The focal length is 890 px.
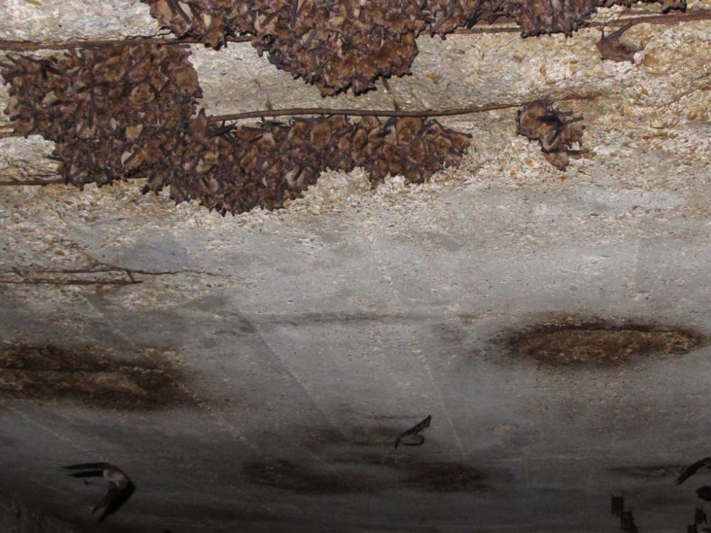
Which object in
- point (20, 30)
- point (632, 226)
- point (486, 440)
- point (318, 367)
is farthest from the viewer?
point (486, 440)

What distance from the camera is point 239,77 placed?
2413 millimetres

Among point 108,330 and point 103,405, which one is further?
point 103,405

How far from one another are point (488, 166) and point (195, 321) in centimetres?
157

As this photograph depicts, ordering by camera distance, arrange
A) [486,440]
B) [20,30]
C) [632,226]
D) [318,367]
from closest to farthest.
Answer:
1. [20,30]
2. [632,226]
3. [318,367]
4. [486,440]

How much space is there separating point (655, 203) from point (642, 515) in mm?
4486

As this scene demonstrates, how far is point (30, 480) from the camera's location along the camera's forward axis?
6221 millimetres

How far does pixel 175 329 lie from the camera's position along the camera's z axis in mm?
3756

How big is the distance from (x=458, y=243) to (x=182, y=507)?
14.9ft

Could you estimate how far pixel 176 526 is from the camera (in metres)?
7.55

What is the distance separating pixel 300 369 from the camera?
4.07 meters

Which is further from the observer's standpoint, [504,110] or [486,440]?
[486,440]

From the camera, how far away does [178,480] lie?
237 inches

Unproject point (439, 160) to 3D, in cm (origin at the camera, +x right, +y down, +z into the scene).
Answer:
(24, -31, 256)

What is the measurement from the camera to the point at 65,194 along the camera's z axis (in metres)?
2.92

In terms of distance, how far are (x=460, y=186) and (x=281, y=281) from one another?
921 mm

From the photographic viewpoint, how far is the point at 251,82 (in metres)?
2.43

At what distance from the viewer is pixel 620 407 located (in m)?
4.32

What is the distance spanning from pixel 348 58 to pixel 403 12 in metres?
0.19

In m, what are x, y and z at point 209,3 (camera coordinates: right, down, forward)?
(-0.31, -0.57, 1.92)

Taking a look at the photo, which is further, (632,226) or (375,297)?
(375,297)

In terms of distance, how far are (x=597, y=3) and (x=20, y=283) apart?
2.51 meters

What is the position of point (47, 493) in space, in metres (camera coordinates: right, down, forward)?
(-2.13, 1.57, 6.55)
